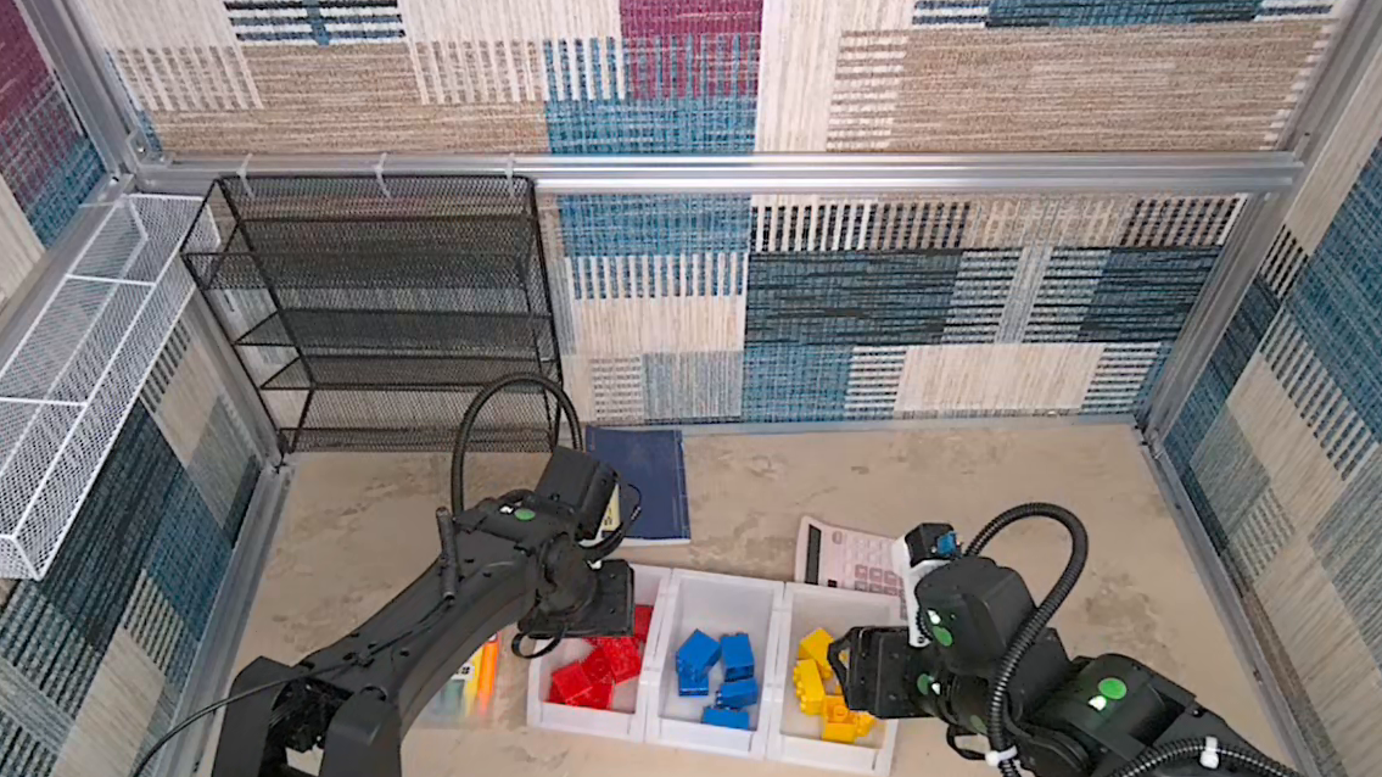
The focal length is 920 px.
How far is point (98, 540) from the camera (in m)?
0.903
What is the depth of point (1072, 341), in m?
1.177
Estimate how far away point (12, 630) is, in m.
0.789
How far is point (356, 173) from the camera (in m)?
0.919
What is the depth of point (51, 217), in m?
0.849
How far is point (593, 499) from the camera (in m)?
0.761
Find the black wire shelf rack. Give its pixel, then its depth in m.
(374, 311), 1.112 m
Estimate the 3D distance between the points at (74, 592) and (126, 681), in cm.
12.2
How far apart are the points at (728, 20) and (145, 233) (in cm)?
62.2
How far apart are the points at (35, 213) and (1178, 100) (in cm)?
109.2
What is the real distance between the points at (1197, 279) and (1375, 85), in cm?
26.8
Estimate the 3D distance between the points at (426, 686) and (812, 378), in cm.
78.2
